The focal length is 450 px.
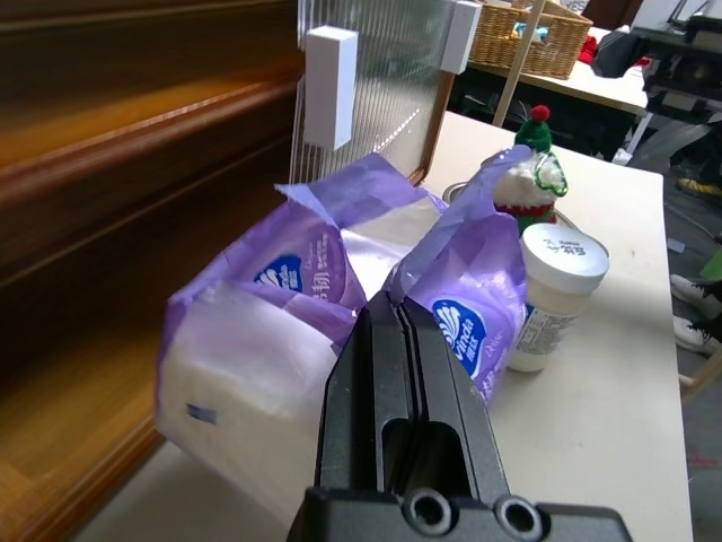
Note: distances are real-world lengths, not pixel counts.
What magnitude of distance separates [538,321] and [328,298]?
220mm

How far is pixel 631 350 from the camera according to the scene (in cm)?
36.7

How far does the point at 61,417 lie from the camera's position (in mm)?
240

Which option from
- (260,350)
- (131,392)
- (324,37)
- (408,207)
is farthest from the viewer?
(131,392)

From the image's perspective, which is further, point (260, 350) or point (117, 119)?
point (117, 119)

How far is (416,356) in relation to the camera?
0.081 m

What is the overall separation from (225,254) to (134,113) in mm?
83

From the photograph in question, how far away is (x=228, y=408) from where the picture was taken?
0.113 m

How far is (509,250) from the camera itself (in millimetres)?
146

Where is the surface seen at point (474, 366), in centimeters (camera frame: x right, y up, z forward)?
(3.3, -2.7, 12.8)

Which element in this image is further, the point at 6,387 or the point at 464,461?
the point at 6,387

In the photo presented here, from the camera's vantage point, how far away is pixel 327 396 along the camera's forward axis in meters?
0.071

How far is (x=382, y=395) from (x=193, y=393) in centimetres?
7.1

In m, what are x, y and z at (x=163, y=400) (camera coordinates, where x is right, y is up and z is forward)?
(-0.058, -0.037, 0.129)

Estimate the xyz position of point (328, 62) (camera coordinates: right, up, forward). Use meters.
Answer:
(-0.015, 0.100, 0.210)

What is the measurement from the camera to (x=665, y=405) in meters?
0.326

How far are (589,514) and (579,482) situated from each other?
0.846 feet

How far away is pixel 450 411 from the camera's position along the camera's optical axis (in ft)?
0.230

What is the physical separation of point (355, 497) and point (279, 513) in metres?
0.068

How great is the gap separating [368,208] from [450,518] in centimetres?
10.9

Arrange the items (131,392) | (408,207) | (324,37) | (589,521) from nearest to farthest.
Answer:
1. (589,521)
2. (408,207)
3. (324,37)
4. (131,392)

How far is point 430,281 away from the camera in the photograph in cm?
12.6

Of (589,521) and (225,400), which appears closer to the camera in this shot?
(589,521)
